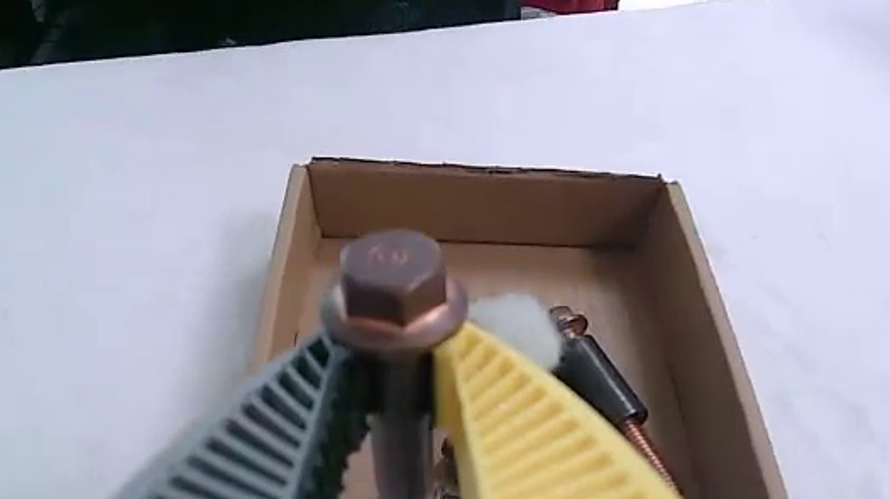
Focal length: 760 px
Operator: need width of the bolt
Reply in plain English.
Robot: To fit around the bolt, the fingers should spread 0.016 m.
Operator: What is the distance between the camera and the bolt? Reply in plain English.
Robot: The camera is separated from the bolt by 0.115 m.
